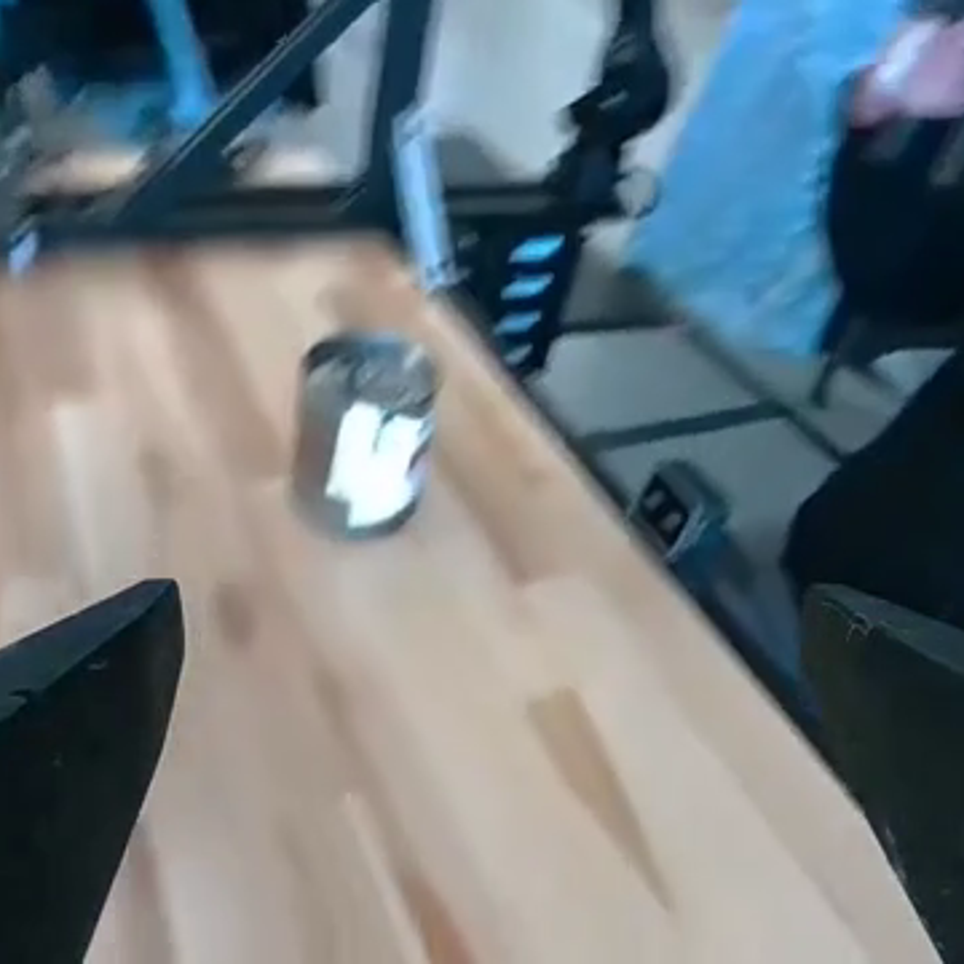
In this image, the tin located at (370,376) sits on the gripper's left.
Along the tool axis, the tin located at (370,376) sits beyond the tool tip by 14.6 in.
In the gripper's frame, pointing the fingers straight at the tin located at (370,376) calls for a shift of 1.5 in left and 1.9 in down.
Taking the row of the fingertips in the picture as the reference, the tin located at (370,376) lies above it.
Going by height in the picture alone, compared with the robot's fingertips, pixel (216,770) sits lower.
